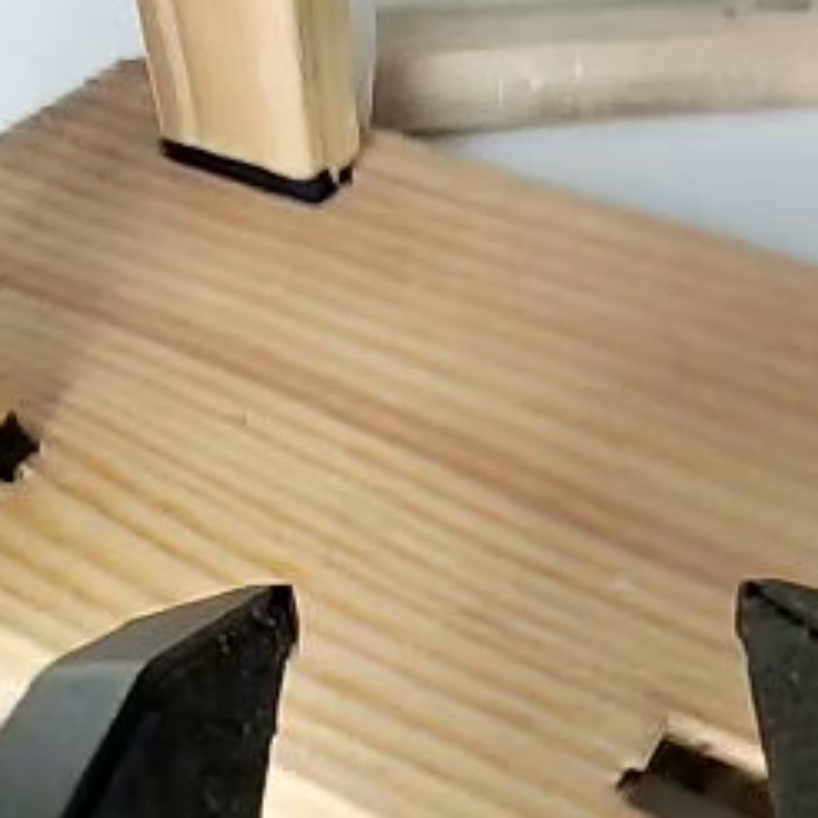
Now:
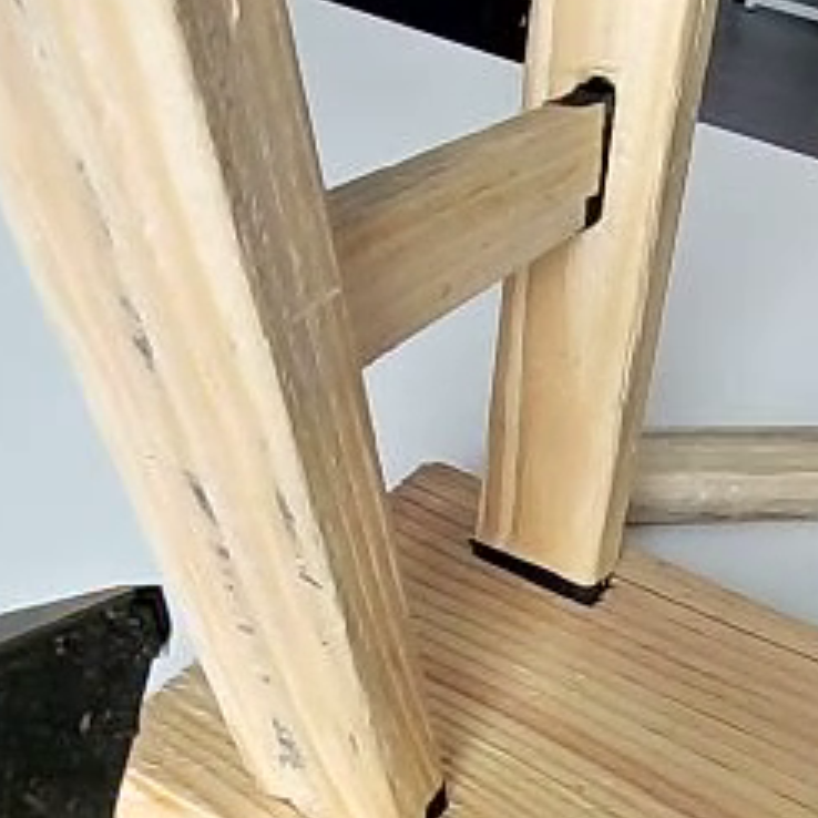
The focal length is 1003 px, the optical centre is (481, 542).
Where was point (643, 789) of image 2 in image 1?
[341, 415]
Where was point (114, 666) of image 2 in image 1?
on the gripper
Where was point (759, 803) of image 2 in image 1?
[504, 420]
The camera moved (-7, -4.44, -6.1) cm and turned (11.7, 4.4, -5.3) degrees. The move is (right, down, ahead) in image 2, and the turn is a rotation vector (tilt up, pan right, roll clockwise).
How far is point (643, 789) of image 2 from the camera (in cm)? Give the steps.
Same point in image 1: (341, 415)
Lens distortion: small
Corrected for the turn = (341, 415) rotated by (-11.7, -4.4, 5.3) degrees = (265, 604)
Disparity in x = 265 - 643 = -378 px
Pixels from centre = 265 - 481 = -216 px
Depth = (focal length · move right - pixels from centre · move ahead) / disparity = (1003 · (-7) - (-216) · (-6.1)) / (-378) = (-7021 - 1317.6) / (-378) = -8338.6 / (-378) = 22.1 cm
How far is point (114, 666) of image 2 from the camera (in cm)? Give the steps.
Same point in image 1: it moves with the camera, so can't triangulate
Depth ≈ 9.0 cm
